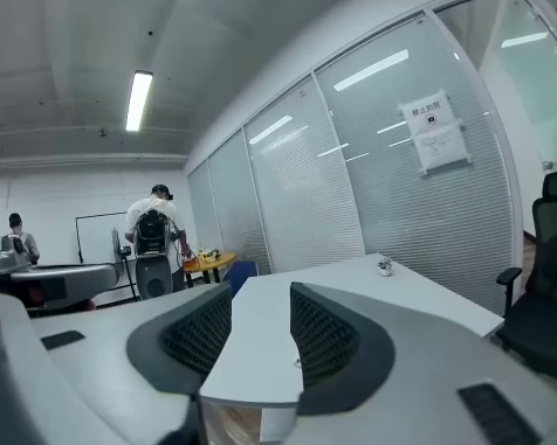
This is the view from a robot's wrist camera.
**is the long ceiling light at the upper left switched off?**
No, it's lit.

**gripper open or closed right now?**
The gripper is open.

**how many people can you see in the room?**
There are two people in view.

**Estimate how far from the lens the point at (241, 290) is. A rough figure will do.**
The point at (241, 290) sits about 4 feet away.

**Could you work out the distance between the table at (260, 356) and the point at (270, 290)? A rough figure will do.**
Looks like 2 feet.

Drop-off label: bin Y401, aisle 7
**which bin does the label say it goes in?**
It goes in bin Y401.

